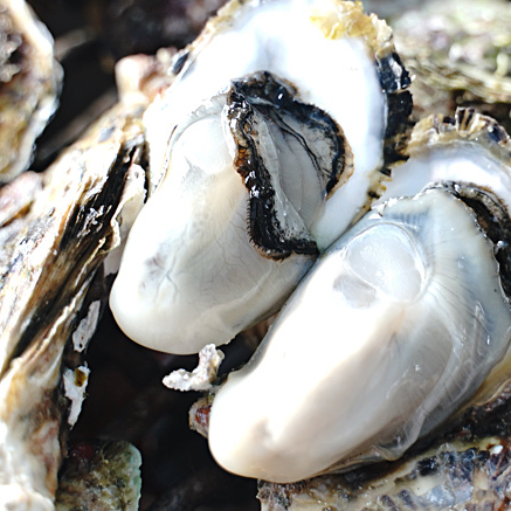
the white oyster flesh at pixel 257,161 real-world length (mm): 62
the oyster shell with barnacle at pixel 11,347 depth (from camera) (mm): 176
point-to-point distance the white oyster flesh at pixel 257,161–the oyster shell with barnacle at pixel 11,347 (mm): 45
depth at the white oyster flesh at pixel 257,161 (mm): 184
